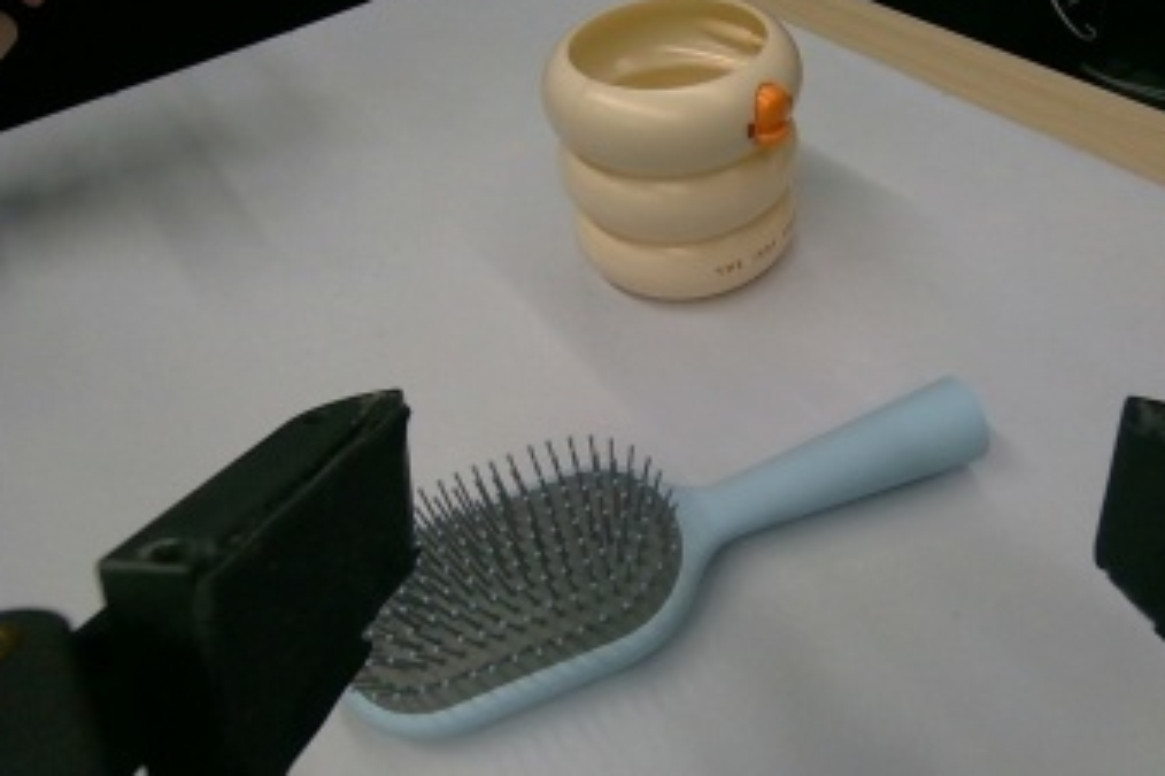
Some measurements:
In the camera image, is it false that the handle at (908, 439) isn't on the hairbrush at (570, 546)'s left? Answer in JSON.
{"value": "no"}
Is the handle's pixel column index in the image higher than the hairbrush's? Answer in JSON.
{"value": "yes"}
